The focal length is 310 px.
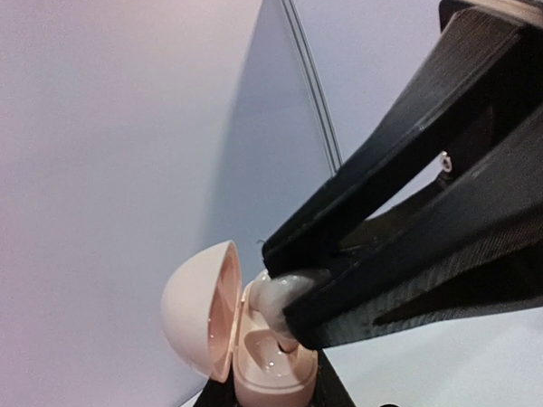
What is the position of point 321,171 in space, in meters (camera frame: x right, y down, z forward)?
(0.143, -0.091, 0.866)

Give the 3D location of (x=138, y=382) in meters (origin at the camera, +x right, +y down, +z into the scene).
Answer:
(-0.239, 0.320, 0.451)

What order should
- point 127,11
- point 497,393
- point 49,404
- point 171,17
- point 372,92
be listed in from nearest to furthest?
point 497,393
point 49,404
point 127,11
point 171,17
point 372,92

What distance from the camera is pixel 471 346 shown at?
0.42 m

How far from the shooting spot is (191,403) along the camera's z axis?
49.8 cm

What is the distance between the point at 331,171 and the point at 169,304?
86.7cm

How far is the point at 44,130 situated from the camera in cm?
36.9

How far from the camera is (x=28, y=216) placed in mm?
352

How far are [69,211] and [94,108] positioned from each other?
0.17 m

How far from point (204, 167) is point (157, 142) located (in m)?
0.11

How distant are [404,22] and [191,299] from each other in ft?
2.58

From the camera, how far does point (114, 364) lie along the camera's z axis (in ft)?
1.40

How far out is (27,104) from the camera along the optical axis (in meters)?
0.35

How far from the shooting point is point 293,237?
6.4cm

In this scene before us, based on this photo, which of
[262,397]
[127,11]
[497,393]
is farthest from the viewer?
[127,11]

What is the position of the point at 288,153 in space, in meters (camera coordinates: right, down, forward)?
(0.042, -0.125, 0.760)

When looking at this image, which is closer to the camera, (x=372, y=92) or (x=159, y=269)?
(x=159, y=269)

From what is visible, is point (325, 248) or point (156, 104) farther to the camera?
point (156, 104)

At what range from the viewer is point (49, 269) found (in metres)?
0.37

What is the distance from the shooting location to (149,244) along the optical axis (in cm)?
49.4

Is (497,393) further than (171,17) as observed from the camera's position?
No

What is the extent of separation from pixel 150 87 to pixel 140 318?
40.9cm

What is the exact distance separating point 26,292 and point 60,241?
0.320 ft
